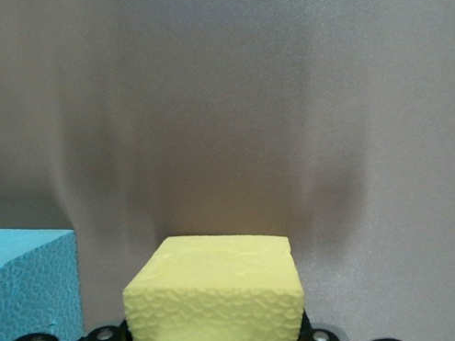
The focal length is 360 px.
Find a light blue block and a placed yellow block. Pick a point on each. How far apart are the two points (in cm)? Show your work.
Light blue block: at (13, 278), depth ≈ 14.3 cm
Placed yellow block: at (215, 301), depth ≈ 11.5 cm
Offset in the image plane ≈ 8.4 cm
Depth offset = 14.3 - 11.5 = 2.8 cm
Straight-line distance = √(offset in the image plane² + depth offset²) = √(8.4² + 2.8²) = 8.9 cm
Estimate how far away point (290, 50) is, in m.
0.159
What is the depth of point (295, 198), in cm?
17.0
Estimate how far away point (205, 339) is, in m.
0.117
